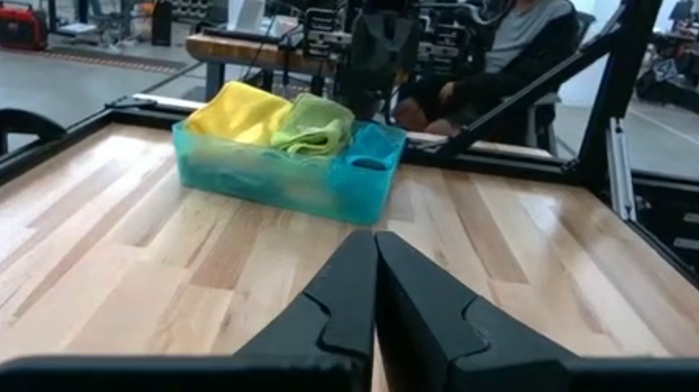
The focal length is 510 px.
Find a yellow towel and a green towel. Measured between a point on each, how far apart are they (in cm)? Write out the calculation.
Yellow towel: at (243, 114), depth ≈ 64.7 cm
Green towel: at (311, 133), depth ≈ 59.1 cm
Offset in the image plane ≈ 9.5 cm
Depth offset = 64.7 − 59.1 = 5.6 cm
Straight-line distance = √(offset in the image plane² + depth offset²) = √(9.5² + 5.6²) = 11.0 cm
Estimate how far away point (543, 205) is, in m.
0.68
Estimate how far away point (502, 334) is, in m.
0.06
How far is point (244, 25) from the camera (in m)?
2.03
